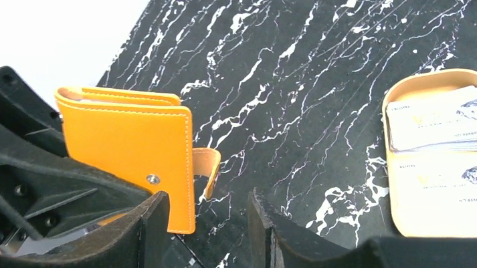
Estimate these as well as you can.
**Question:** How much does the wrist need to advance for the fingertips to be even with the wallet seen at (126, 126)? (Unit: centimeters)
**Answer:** Around 3.5 centimeters forward.

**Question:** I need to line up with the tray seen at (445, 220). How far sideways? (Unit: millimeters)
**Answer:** Probably 251 millimeters right.

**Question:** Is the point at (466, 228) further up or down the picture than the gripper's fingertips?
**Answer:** In the picture, the point at (466, 228) appears further down.

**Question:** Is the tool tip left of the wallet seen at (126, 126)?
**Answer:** No

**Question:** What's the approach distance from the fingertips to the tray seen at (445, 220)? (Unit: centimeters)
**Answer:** Something like 6.6 centimeters.

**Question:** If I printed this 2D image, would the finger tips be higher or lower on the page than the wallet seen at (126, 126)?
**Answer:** In the 2D image, the finger tips appear lower than the wallet seen at (126, 126).

